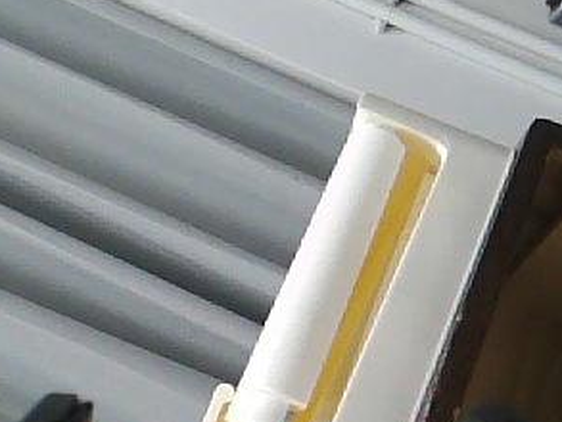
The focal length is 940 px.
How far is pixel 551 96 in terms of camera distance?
1.128 m

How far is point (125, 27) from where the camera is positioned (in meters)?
1.149

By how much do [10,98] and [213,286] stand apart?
1.090ft

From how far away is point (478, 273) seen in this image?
0.374 m

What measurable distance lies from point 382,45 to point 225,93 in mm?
200

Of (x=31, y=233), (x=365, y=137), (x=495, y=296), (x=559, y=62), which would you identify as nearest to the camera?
(x=495, y=296)

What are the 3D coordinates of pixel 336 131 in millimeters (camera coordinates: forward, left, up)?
(1119, -66, 95)

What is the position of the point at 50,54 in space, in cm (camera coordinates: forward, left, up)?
(113.3, 27.7, 18.8)

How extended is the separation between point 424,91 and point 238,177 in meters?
0.250

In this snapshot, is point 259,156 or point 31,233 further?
point 259,156

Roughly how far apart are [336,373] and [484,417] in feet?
0.832

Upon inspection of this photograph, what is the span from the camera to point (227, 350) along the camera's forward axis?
0.922 meters

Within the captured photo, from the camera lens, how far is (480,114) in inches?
43.87

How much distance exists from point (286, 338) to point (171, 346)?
58.1 centimetres

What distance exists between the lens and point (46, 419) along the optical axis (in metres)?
0.103

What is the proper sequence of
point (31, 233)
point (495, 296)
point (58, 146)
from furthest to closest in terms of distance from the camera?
point (58, 146) → point (31, 233) → point (495, 296)

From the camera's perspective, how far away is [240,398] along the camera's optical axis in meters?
0.363

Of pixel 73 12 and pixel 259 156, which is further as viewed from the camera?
pixel 73 12

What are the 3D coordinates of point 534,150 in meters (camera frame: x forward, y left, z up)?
(0.407, -0.109, 0.026)

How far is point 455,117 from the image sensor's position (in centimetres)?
111.1

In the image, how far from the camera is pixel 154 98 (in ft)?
3.679

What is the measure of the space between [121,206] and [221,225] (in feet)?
0.374

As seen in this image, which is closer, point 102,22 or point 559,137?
point 559,137
